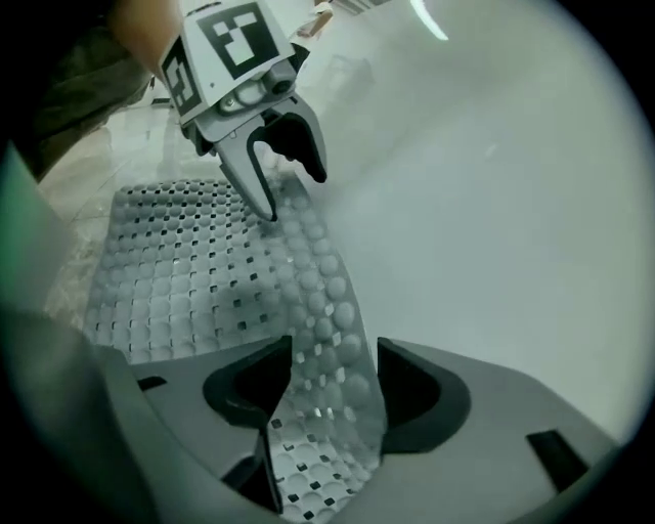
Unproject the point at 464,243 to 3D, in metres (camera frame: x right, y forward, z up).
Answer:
(0.111, 0.104, 0.015)

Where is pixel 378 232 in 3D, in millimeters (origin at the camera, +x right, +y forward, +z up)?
(55, 173, 33)

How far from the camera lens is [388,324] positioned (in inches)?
6.39

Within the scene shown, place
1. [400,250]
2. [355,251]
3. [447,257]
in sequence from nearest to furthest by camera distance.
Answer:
1. [447,257]
2. [400,250]
3. [355,251]

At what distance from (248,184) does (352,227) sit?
136mm

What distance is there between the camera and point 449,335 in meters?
0.109

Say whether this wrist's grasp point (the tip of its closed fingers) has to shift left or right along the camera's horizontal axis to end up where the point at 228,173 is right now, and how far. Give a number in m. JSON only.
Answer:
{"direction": "left", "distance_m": 0.087}

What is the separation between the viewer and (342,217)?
0.730 feet

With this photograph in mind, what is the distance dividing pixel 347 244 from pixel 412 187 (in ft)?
0.361

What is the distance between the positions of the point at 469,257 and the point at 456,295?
0.033m

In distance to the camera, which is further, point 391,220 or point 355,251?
point 355,251

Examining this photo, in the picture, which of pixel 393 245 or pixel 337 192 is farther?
pixel 337 192

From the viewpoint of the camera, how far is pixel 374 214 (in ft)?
0.579

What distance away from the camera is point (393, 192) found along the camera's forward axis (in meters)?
0.154

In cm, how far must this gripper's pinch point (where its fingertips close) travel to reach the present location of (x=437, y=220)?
13.8

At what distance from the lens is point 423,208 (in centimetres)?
13.1

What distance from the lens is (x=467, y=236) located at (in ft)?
0.335

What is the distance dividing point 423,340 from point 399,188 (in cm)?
15.7

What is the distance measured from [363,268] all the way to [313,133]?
184 millimetres

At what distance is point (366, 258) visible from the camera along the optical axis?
0.188m

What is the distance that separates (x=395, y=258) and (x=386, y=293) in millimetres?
40

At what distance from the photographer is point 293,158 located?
190 mm

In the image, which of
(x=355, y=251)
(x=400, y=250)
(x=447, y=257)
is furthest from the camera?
(x=355, y=251)

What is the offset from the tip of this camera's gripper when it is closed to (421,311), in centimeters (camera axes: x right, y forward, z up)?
(9.4, 2.6, 0.5)

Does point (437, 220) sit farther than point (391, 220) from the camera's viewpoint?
No

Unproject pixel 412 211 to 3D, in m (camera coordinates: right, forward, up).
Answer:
(0.082, 0.139, 0.049)
